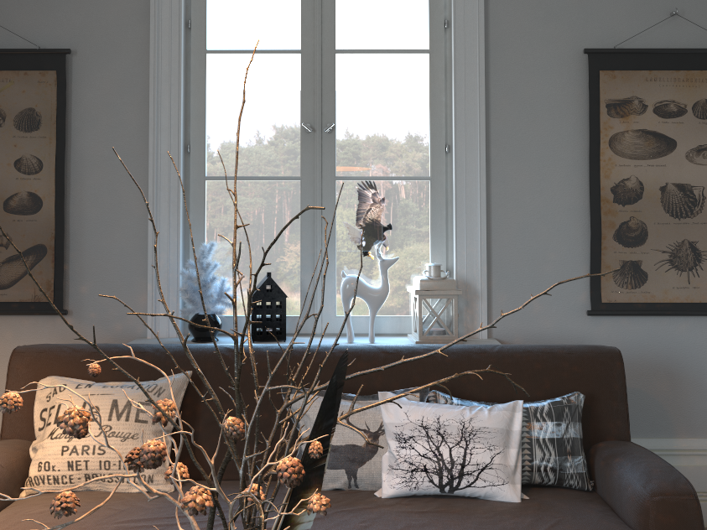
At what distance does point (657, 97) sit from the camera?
3102 mm

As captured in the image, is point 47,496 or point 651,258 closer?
point 47,496

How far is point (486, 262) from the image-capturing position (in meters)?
3.14

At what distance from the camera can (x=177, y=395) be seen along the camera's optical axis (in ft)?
8.16

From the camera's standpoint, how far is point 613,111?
310 centimetres

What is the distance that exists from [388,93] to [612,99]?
93 cm

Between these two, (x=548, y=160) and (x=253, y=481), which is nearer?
(x=253, y=481)

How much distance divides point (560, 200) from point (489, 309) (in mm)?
555

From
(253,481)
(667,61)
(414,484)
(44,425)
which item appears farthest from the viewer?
(667,61)

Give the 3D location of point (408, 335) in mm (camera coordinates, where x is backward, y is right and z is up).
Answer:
(-3169, 231, -297)

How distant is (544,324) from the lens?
319 centimetres

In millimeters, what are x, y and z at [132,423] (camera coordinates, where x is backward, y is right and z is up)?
(-2387, -708, -509)

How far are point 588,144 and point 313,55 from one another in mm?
1232

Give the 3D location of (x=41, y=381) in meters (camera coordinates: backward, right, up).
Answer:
(-2.52, -1.06, -0.40)

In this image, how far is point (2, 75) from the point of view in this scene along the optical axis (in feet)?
10.2

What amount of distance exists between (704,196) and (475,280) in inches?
39.7

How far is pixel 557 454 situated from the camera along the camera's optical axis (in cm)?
237

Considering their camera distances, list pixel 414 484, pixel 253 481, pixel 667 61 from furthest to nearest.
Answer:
pixel 667 61
pixel 414 484
pixel 253 481

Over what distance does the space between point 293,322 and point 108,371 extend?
34.9 inches

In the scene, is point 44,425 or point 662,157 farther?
point 662,157

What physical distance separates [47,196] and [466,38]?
1901mm

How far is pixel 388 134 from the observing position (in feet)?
10.5

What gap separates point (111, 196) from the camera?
318 cm
